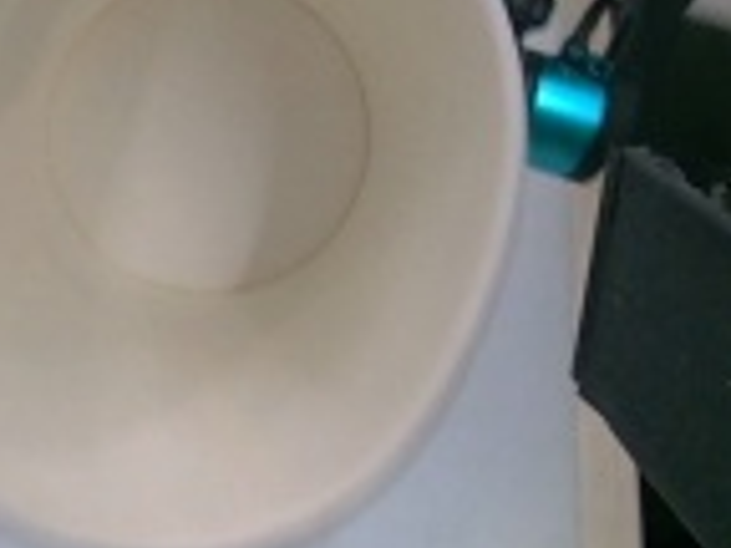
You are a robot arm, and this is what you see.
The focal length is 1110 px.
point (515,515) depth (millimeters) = 228
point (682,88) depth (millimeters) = 392
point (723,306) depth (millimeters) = 96
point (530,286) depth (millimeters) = 247
